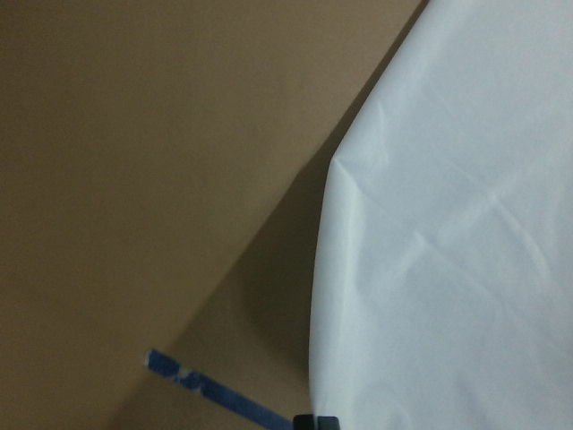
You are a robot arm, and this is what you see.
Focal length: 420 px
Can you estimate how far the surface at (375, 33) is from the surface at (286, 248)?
14.0 cm

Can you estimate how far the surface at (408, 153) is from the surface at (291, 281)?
10.9 cm

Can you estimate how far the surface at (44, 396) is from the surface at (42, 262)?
6.2 cm

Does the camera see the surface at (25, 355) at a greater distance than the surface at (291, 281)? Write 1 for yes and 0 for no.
0

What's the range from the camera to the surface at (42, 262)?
19.0 cm

